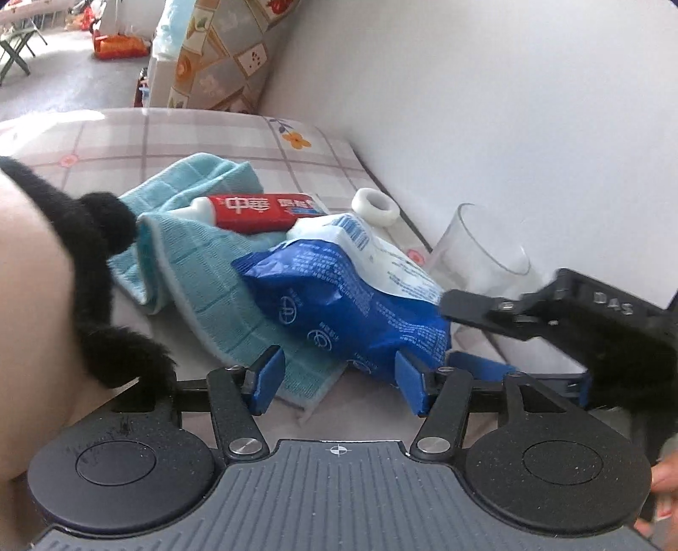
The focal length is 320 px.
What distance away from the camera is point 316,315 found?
0.511ft

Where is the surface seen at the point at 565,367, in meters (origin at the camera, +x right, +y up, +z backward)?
(0.192, -0.075, -0.215)

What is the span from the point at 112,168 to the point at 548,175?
36.1cm

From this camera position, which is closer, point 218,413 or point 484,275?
point 218,413

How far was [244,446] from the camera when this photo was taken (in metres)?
0.061

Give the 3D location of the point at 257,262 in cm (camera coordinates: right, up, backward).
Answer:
(-4.4, 0.9, -16.6)

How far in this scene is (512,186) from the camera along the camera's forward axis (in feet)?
0.805

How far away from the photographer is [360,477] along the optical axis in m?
0.052

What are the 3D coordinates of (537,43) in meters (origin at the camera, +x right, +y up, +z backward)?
(0.181, 0.217, -0.189)

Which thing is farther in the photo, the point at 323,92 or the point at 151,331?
the point at 323,92

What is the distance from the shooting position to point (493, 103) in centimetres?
24.4

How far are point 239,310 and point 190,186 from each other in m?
0.123

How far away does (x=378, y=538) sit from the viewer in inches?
1.48

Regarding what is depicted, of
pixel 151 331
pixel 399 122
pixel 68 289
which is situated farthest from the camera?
pixel 399 122

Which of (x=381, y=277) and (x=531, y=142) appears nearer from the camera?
(x=381, y=277)

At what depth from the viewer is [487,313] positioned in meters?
0.145

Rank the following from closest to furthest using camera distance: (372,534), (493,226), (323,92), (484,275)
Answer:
(372,534)
(484,275)
(493,226)
(323,92)

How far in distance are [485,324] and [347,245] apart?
0.083m

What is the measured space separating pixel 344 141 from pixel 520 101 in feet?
0.754

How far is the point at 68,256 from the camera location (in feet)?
0.241

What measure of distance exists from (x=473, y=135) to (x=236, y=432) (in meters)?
0.309

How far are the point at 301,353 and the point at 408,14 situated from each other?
411 mm

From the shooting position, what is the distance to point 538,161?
0.222 m
